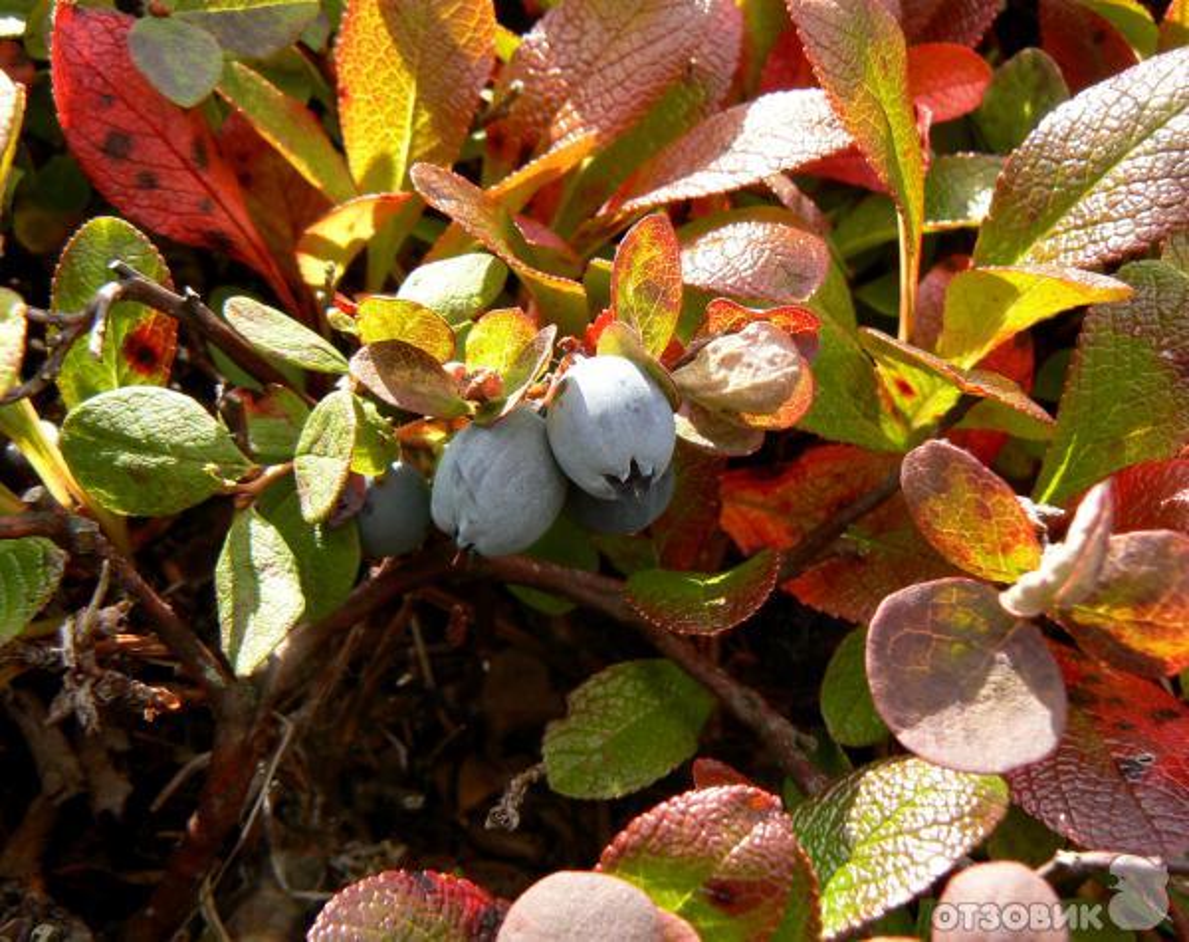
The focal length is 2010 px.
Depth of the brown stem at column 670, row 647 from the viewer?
6.4 inches
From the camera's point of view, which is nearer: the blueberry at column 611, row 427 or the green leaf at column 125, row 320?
the blueberry
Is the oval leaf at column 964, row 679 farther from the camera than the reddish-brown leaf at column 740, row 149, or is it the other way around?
the reddish-brown leaf
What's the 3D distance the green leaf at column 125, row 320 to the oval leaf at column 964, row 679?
2.8 inches
